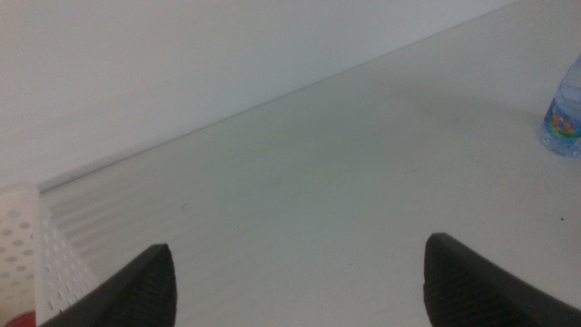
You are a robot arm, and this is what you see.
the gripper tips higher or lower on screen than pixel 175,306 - higher
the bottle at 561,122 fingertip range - 450mm
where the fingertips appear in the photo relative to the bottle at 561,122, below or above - below
